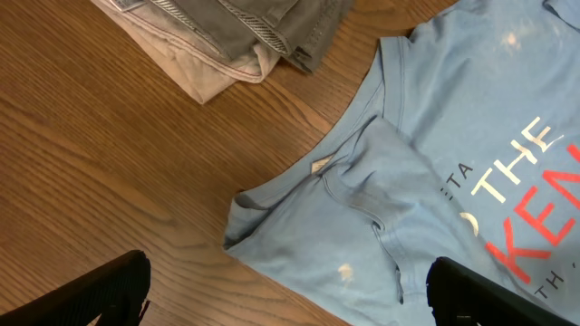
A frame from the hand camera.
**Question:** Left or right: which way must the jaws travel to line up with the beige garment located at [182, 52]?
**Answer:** Left.

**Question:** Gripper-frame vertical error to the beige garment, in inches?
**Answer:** 1.9 in up.

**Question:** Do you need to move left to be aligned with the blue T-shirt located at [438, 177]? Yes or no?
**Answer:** No.

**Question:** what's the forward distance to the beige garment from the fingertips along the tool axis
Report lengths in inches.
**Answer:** 7.6 in.

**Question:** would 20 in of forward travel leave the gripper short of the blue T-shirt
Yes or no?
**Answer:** No.

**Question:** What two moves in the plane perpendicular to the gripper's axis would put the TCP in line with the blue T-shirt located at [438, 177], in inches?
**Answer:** 5.5 in right, then 2.4 in down.

